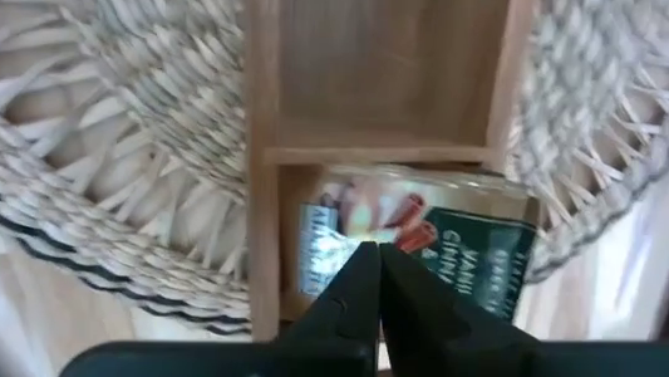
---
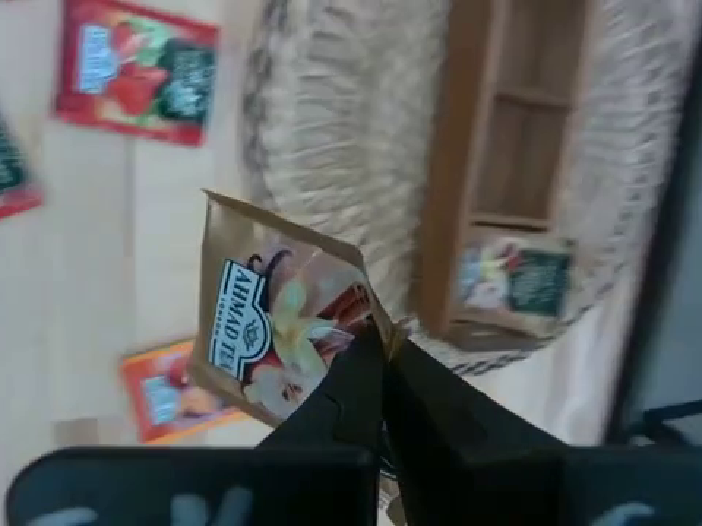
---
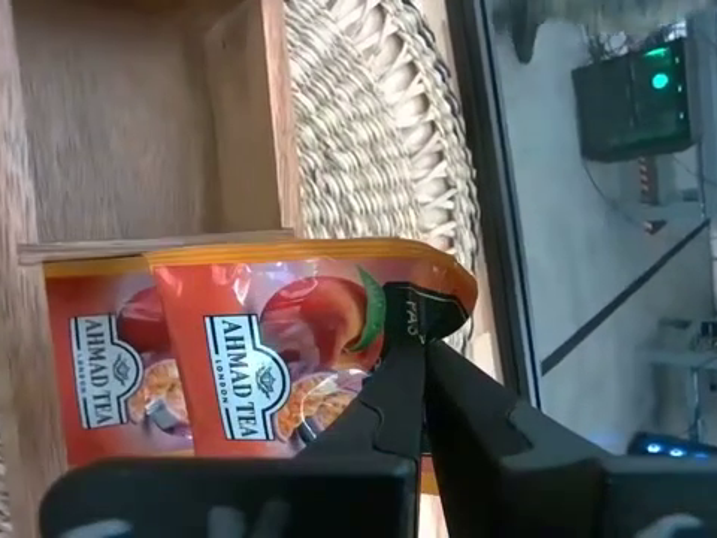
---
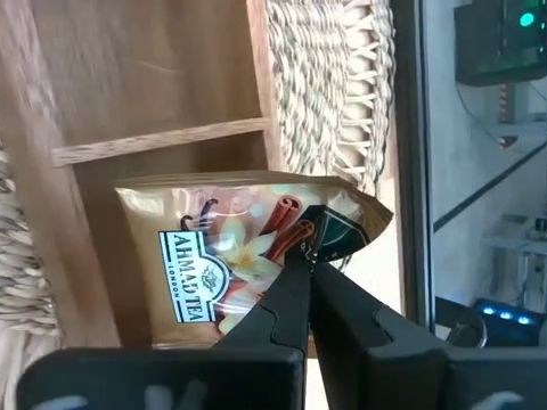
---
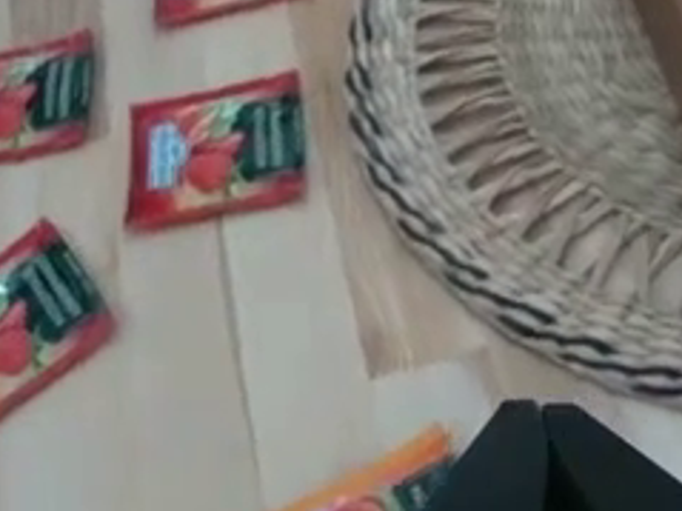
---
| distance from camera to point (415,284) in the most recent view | 34.4 cm |
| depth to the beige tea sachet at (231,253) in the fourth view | 10.4 cm |
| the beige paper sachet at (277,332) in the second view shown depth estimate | 11.9 cm |
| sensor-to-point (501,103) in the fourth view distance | 266.3 cm |
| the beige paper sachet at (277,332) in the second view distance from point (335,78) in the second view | 21.5 cm |
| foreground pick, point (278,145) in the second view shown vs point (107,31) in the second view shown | point (107,31) in the second view shown |
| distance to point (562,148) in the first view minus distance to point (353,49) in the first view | 5.0 cm |
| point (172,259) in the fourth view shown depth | 10.5 cm |
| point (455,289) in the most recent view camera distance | 33.5 cm |
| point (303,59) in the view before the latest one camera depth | 21.3 cm |
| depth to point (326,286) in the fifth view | 35.2 cm |
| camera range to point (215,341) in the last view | 35.1 cm |
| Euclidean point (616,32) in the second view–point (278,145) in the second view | 28.6 cm |
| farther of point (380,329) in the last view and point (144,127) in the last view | point (144,127) in the last view |
